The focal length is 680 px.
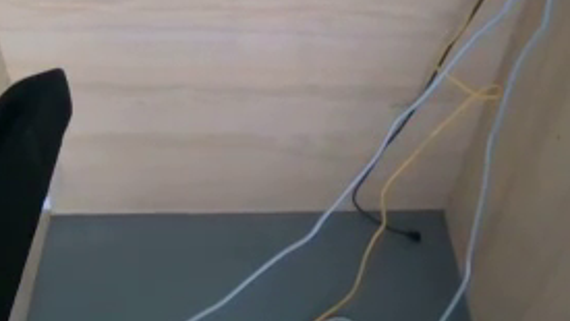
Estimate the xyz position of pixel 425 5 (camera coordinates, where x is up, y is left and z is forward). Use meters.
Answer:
(0.215, -0.196, 0.960)

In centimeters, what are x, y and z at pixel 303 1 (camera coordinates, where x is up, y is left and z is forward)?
(21.7, -2.6, 94.5)

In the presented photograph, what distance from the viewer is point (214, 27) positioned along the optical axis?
97.2cm

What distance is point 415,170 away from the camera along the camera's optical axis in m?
1.224

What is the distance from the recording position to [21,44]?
977 millimetres

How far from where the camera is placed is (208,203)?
4.176 ft

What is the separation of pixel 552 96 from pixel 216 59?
46.5 cm

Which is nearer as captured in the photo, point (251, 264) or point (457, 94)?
point (457, 94)

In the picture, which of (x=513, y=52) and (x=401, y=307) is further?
(x=401, y=307)

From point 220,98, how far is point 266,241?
0.302 metres

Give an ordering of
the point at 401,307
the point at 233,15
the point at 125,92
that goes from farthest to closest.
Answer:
1. the point at 401,307
2. the point at 125,92
3. the point at 233,15

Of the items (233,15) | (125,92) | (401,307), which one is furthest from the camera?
(401,307)

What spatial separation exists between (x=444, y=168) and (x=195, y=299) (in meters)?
0.480

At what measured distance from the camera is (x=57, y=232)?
4.087 ft

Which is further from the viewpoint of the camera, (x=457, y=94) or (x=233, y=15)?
(x=457, y=94)

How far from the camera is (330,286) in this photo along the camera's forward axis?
120.5cm

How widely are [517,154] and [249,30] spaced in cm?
42.1

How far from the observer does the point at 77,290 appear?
3.869 ft

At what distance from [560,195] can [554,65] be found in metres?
0.167

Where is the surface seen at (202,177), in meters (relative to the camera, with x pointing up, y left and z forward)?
(-0.030, 0.142, 1.215)

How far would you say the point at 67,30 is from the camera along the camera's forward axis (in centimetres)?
96.2

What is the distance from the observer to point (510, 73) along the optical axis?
1.012 meters

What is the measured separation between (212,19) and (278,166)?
332 mm
